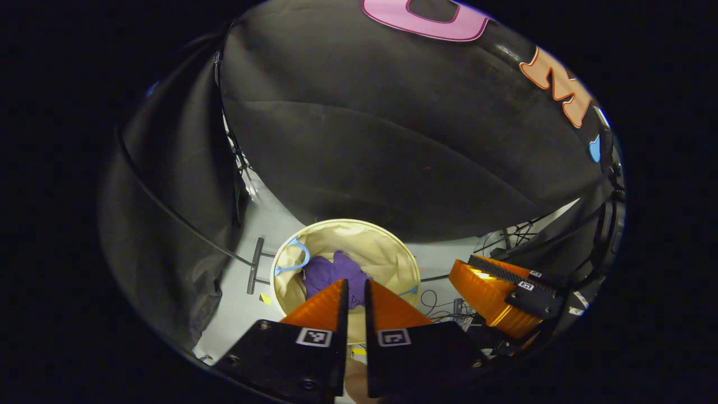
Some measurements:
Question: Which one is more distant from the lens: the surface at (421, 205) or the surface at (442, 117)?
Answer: The surface at (421, 205)

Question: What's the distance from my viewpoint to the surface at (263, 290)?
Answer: 0.732 meters

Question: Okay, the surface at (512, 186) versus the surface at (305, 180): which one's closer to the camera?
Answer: The surface at (512, 186)

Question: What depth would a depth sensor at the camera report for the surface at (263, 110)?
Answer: 0.369 meters

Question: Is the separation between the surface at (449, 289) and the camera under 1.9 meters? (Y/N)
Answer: Y

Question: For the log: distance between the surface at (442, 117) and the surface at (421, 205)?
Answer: 0.369 meters

